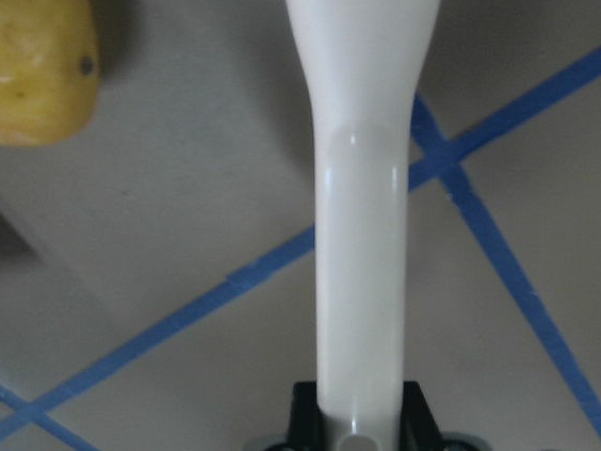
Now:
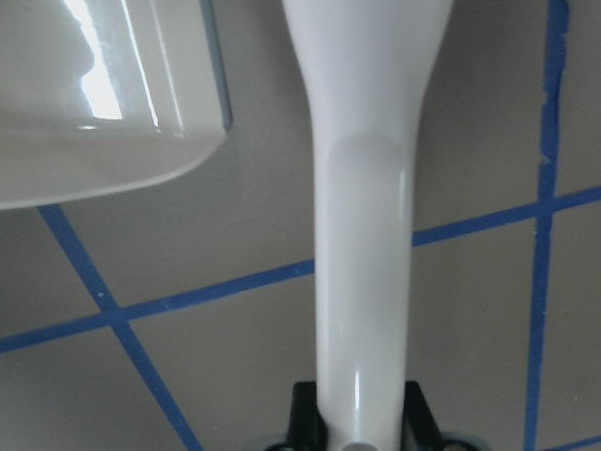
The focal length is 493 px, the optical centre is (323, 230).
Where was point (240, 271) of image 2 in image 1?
[117, 340]
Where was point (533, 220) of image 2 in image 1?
[435, 181]
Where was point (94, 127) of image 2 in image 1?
out of view
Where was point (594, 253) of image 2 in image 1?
[556, 195]
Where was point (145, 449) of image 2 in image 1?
out of view
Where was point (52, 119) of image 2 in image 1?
out of view
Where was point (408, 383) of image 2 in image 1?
on the gripper
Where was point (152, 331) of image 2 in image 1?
[75, 417]
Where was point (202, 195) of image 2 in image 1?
[26, 276]
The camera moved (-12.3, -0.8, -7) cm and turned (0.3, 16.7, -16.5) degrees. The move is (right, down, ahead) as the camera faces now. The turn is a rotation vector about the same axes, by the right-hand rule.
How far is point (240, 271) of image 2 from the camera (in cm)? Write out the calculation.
In image 1: (117, 340)
Lens distortion: small
With the camera's turn undone = (117, 340) rotated by (-0.3, -16.7, 16.5) degrees = (-111, 266)
Parallax in x = -111 - 240 = -351 px
Pixels from centre = -111 - 323 = -434 px
Depth = (focal length * move right - pixels from centre * move ahead) / parallax = (493 * (-12.3) - (-434) * (-7)) / (-351) = (-6063.9 - 3038) / (-351) = -9101.9 / (-351) = 25.9 cm
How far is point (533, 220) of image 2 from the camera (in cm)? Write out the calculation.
In image 1: (435, 181)
Lens distortion: small
With the camera's turn undone = (435, 181) rotated by (-0.3, -16.7, 16.5) degrees = (300, 197)
Parallax in x = 300 - 533 = -233 px
Pixels from centre = 300 - 323 = -23 px
Depth = (focal length * move right - pixels from centre * move ahead) / parallax = (493 * (-12.3) - (-23) * (-7)) / (-233) = (-6063.9 - 161) / (-233) = -6224.9 / (-233) = 26.7 cm
